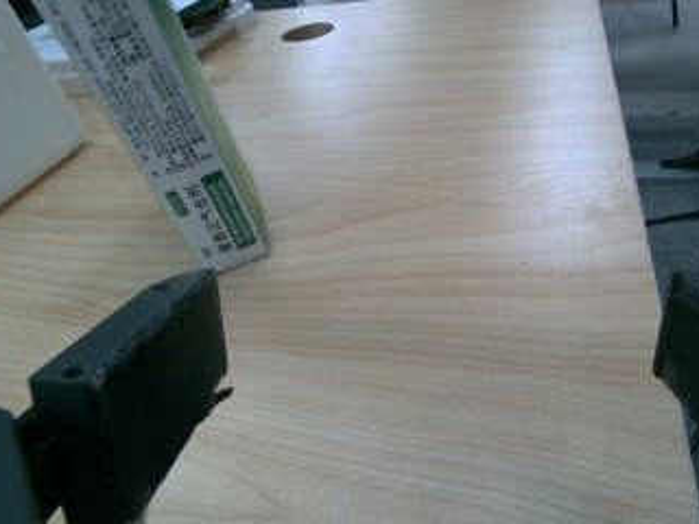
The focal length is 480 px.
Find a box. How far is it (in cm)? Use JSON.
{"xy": [121, 36], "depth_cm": 13.7}
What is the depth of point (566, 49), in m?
0.322
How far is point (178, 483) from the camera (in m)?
0.133
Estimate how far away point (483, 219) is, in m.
0.200
